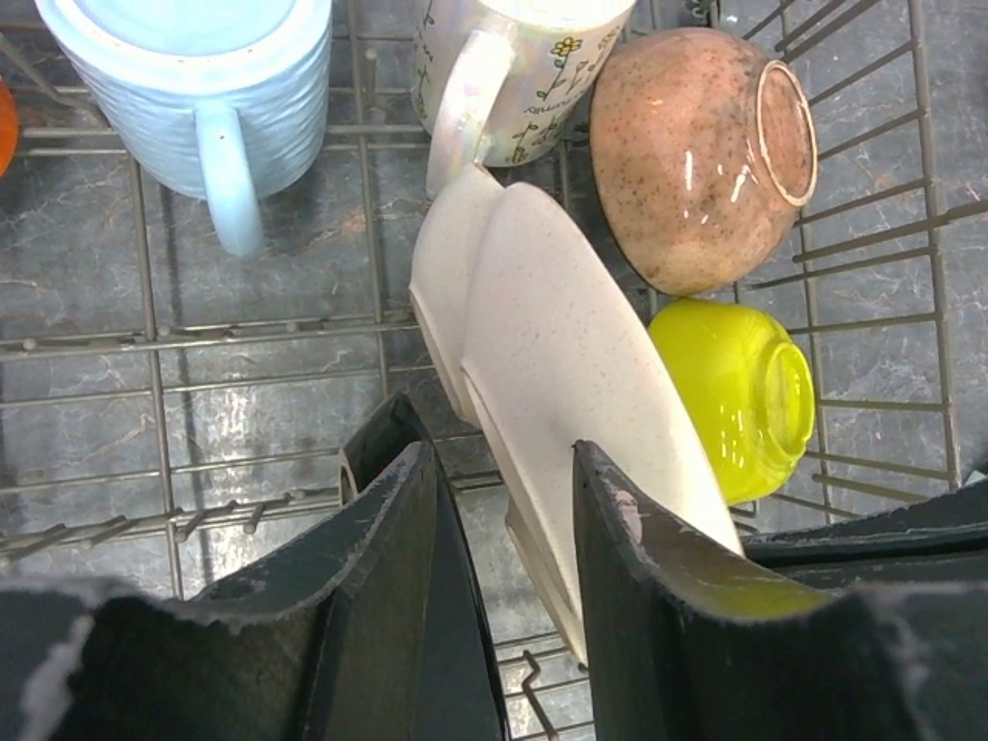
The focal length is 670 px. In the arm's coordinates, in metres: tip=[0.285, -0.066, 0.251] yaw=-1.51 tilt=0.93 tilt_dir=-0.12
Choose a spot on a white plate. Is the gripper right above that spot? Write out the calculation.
White plate: pixel (565, 377)
Going straight down, the gripper lands at: (404, 415)
Gap right in the picture ≈ 0.021 m
Gap up in the picture ≈ 0.018 m
Picture right, in the arm's axes = (cos(yaw), sin(yaw)) = (cos(-1.51), sin(-1.51)) = (0.061, -0.998)
Picture up, in the arm's axes = (-sin(yaw), cos(yaw)) = (0.998, 0.061)
Move = gap right · picture right + gap up · picture up = 0.021 · (0.061, -0.998) + 0.018 · (0.998, 0.061) = (0.019, -0.020) m
New position = tip + move = (0.285, -0.066) + (0.019, -0.020) = (0.304, -0.086) m
Distance to move = √(0.019² + (-0.020)²) = 0.028 m
Lined up (within 0.02 m)? 0.028 ≥ 0.02, so no
